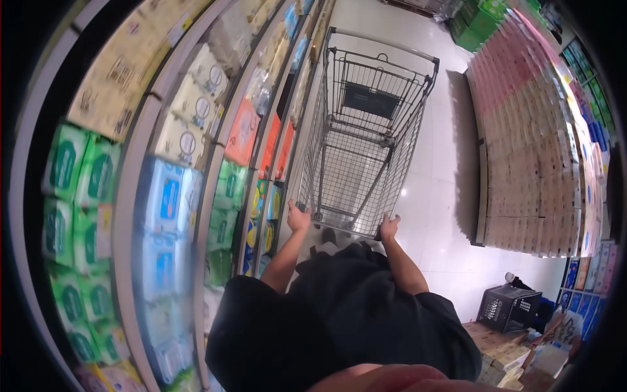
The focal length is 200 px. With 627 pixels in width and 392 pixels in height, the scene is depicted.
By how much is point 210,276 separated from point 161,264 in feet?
1.116

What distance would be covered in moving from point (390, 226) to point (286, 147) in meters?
0.873

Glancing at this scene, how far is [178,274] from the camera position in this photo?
0.418 meters

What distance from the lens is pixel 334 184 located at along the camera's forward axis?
1.045m

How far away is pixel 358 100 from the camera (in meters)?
0.907

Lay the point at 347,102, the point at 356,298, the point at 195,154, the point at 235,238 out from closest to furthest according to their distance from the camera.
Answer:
the point at 356,298 → the point at 195,154 → the point at 235,238 → the point at 347,102

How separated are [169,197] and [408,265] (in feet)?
2.069

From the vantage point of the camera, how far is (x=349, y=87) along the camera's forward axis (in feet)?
2.785

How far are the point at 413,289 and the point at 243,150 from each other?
775mm

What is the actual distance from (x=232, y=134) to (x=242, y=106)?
12.1cm

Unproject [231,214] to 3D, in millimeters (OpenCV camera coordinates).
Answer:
(-349, 86, 783)

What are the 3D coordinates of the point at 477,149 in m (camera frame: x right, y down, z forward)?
(1.511, -0.410, 1.395)

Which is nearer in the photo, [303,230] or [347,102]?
[303,230]

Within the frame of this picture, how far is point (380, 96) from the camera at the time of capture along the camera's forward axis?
2.781ft

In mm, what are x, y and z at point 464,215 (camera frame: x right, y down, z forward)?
(1247, 185, 1345)

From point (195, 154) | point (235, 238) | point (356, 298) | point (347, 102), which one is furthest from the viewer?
point (347, 102)

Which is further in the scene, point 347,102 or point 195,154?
point 347,102

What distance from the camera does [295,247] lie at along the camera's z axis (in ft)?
1.919

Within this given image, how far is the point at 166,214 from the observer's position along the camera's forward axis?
0.377m

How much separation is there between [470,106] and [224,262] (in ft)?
7.664

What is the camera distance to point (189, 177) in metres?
0.455

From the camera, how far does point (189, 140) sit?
417 mm

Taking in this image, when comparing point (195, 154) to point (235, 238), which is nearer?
point (195, 154)
